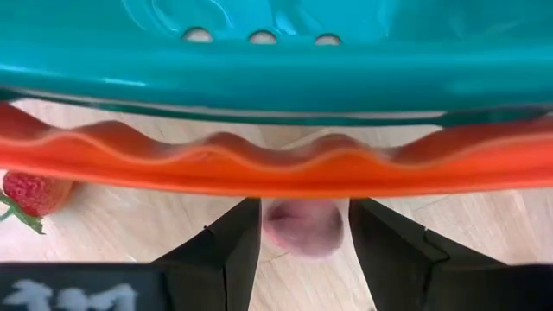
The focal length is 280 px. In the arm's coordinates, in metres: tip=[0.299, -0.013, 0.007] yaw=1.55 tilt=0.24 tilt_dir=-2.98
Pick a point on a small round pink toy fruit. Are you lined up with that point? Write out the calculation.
Small round pink toy fruit: pixel (301, 226)
Spot straight below the gripper: (302, 195)
Gap right in the picture ≈ -0.001 m
Gap up in the picture ≈ -0.014 m
Picture right, in the arm's axes = (cos(yaw), sin(yaw)) = (cos(1.55), sin(1.55)) = (0.021, 1.000)
Picture up, in the arm's axes = (-sin(yaw), cos(yaw)) = (-1.000, 0.021)
Move = gap right × picture right + gap up × picture up = -0.001 × (0.021, 1.000) + (-0.014) × (-1.000, 0.021) = (0.014, -0.001) m
Goal = tip + move = (0.299, -0.013) + (0.014, -0.001) = (0.313, -0.014) m
Length of the move = √(0.014² + (-0.001)²) = 0.014 m
Lined up (within 0.02 m)? 0.014 < 0.02, so yes
